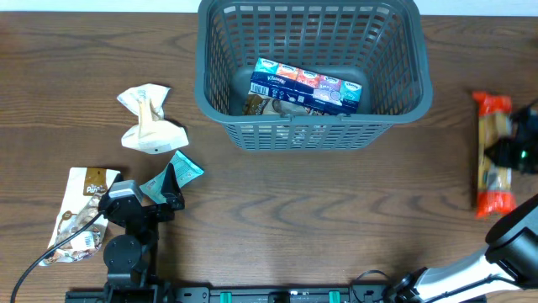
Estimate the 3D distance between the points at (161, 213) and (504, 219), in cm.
54.2
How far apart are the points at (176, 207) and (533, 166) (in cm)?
68.3
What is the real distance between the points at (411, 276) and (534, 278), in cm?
25.7
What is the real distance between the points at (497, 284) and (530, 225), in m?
0.116
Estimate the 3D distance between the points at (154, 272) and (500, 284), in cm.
53.3
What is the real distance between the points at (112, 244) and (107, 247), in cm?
0.8
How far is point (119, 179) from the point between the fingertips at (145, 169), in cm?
5.1
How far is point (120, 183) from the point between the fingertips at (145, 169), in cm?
5.5
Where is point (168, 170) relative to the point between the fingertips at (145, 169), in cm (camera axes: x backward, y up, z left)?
2.1, -0.1, -5.2
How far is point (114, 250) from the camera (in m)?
0.581
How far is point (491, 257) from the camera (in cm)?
51.4
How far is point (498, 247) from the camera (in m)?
0.496
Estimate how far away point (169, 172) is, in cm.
72.6
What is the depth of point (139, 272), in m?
0.607
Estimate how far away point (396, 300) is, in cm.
74.6
